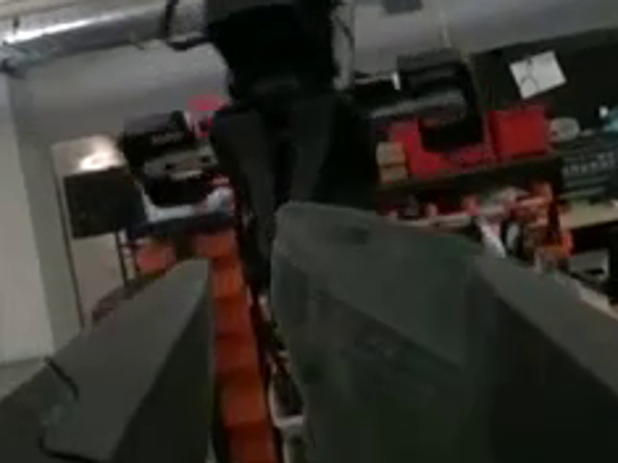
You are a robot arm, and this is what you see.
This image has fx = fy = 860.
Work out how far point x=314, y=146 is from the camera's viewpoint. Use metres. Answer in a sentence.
The camera is separated from point x=314, y=146 by 0.410 m.
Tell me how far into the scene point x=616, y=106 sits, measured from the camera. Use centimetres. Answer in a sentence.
Point x=616, y=106 is at a depth of 549.2 cm.
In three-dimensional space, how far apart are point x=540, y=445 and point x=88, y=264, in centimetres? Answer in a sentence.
The Euclidean distance from point x=540, y=445 to point x=88, y=264 measures 594.8 cm.
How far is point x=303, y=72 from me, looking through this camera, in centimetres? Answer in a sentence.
Relative to the camera, point x=303, y=72 sits at a depth of 42.6 cm.
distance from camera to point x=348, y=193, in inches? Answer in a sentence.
Point x=348, y=193 appears at a camera distance of 16.2 in.
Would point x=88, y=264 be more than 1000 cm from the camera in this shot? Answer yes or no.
No.
